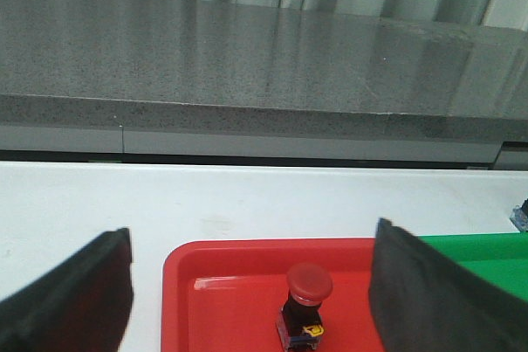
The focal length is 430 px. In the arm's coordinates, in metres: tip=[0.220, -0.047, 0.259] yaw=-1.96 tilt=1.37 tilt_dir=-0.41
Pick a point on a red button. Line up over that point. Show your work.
Red button: pixel (307, 309)
Going straight down, the gripper lands: below the image
Error right in the image ≈ 0.087 m
Error up in the image ≈ 0.158 m
Image right, in the arm's axes = (cos(yaw), sin(yaw)) = (cos(-1.96), sin(-1.96)) = (-0.379, -0.925)
Image up, in the arm's axes = (-sin(yaw), cos(yaw)) = (0.925, -0.379)
Move = error right * image right + error up * image up = 0.087 * (-0.379, -0.925) + 0.158 * (0.925, -0.379) = (0.113, -0.140) m
New position = tip + move = (0.220, -0.047) + (0.113, -0.140) = (0.333, -0.187) m
Length of the move = sqrt(0.113^2 + (-0.140)^2) = 0.180 m
Already lined up (within 0.02 m)? 0.180 >= 0.02, so no
